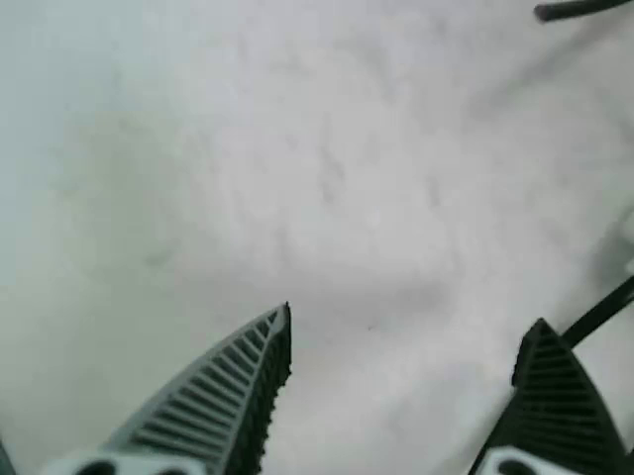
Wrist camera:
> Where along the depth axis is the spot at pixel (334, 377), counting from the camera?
15.7 cm
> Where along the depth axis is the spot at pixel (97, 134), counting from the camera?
17.9 cm
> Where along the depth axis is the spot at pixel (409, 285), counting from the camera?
15.0 cm
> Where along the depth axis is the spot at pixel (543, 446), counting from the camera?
8.1 cm
